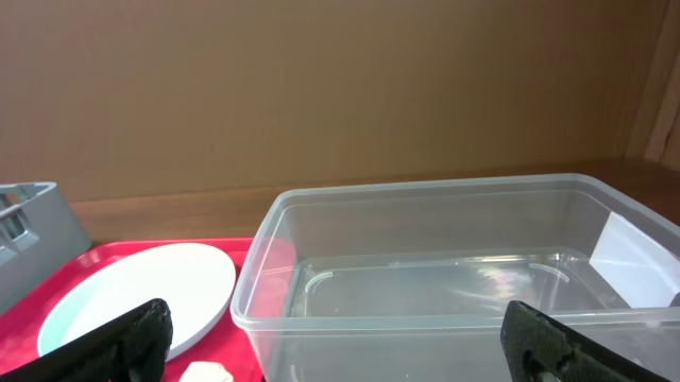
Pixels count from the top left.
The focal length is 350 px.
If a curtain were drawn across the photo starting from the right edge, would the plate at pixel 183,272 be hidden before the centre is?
no

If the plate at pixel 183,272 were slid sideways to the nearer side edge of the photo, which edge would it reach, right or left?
left

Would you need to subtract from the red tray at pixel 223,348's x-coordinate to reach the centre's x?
no

